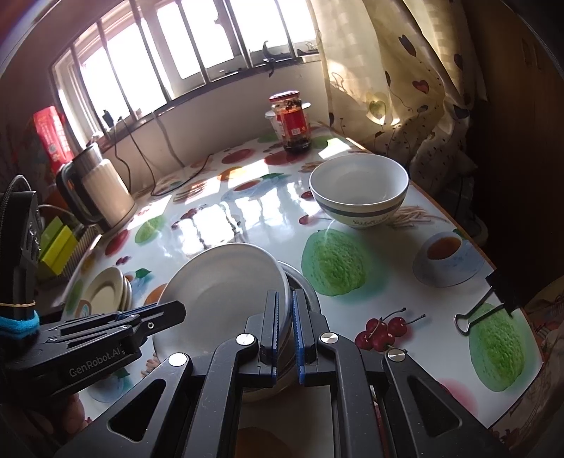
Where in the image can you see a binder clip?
[486, 303]

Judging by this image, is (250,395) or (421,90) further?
(421,90)

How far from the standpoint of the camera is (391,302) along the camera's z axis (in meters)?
0.173

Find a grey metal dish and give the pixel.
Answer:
(303,282)

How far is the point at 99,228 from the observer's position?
426mm

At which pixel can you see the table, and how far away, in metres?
(247, 211), 0.332 metres

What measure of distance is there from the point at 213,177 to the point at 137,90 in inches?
18.73

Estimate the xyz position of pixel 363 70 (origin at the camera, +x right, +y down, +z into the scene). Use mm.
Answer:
(199, -411, 382)

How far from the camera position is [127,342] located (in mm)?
78

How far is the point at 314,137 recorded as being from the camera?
0.501m

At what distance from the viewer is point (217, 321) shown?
15.4cm

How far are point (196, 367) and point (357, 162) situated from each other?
26.7 centimetres

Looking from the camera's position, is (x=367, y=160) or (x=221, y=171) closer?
(x=367, y=160)

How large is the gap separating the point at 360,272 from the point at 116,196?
576mm

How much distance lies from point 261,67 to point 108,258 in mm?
662

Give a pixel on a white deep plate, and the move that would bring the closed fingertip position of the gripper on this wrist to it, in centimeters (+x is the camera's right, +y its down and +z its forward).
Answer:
(222, 289), offset (-4.8, 0.3, 3.5)

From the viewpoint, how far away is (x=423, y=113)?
0.405m

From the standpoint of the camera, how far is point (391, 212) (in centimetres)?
19.3

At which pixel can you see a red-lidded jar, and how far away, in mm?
(291,120), 395 mm

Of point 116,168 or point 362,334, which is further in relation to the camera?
point 116,168

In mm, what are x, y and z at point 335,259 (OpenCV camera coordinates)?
(58, 21, 226)

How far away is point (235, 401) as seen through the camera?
5.1 centimetres

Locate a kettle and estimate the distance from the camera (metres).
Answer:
(99, 190), 0.385 metres
